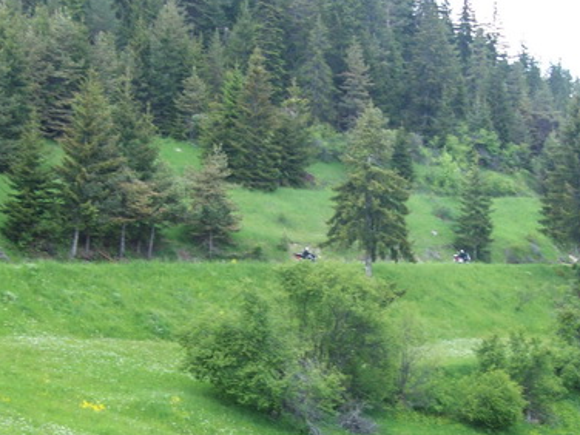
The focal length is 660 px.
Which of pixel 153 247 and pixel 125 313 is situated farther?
pixel 153 247

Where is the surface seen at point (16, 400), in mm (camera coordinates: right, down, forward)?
(-8549, 5749, 21026)

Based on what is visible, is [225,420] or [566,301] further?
[566,301]

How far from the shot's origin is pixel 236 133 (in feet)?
254

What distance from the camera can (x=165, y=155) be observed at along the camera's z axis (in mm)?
79971

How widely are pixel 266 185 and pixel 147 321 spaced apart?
39.3 meters

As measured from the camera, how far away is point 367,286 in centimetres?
3365

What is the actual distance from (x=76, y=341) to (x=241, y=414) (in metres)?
9.68

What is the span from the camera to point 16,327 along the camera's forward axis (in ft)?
110

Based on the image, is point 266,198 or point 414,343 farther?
point 266,198

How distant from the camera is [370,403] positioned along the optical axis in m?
33.5

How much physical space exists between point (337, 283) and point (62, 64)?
58.2m

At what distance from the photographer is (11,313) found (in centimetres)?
3485

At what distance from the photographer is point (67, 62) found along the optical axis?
7878cm

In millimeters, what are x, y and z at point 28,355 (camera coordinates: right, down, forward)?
(-10622, 5663, 27463)

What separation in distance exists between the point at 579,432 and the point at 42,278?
106 ft

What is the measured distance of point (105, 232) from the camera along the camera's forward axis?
53685 millimetres

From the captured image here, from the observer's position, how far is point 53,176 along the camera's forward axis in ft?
171

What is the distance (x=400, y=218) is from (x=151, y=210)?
19484mm

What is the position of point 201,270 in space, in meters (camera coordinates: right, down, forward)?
(-6.34, 3.87, 47.98)

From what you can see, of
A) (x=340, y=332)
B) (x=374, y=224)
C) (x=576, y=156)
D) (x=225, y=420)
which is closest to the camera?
(x=225, y=420)

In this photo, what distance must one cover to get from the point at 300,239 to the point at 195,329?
123 ft

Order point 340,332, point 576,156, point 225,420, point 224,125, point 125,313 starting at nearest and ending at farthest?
point 225,420
point 340,332
point 125,313
point 576,156
point 224,125
